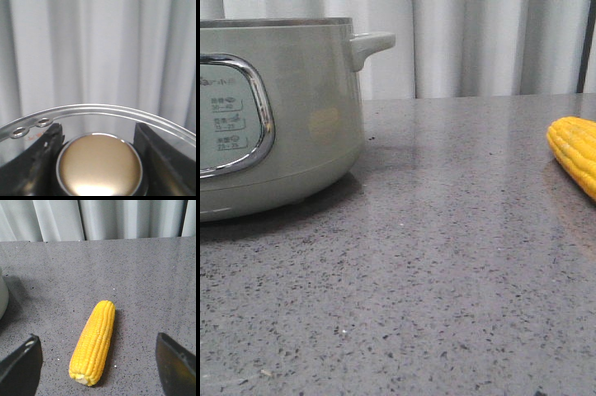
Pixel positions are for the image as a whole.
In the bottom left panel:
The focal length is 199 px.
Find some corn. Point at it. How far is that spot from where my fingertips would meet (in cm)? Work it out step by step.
Where the fingertips would meet: pixel (98, 348), depth ≈ 11.7 cm
Corn: pixel (93, 340), depth ≈ 30.5 cm
Ahead = object depth - fingertip depth = 30.5 - 11.7 = 18.8 cm
Right of the fingertips ≈ -0.6 cm
Down from the fingertips ≈ 4.0 cm
Straight-line distance = √(ahead² + right² + down²) = √(18.8² + (-0.6)² + 4.0²) = 19.2 cm
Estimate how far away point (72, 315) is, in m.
0.416
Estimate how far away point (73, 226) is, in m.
0.648
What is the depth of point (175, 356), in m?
0.087
